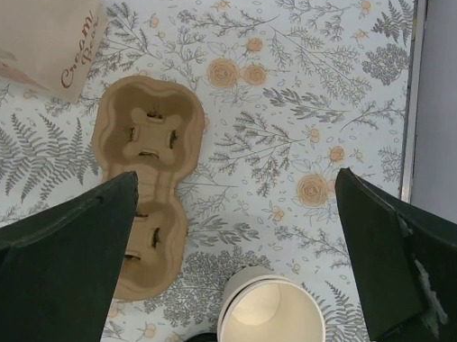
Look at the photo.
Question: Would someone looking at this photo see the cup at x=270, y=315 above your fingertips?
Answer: no

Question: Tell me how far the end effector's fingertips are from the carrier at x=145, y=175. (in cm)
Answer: 21.9

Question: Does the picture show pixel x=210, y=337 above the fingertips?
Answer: no

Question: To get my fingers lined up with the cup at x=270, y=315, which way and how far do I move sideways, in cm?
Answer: right 3.4

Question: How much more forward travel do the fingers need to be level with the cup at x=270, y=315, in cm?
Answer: 1.1

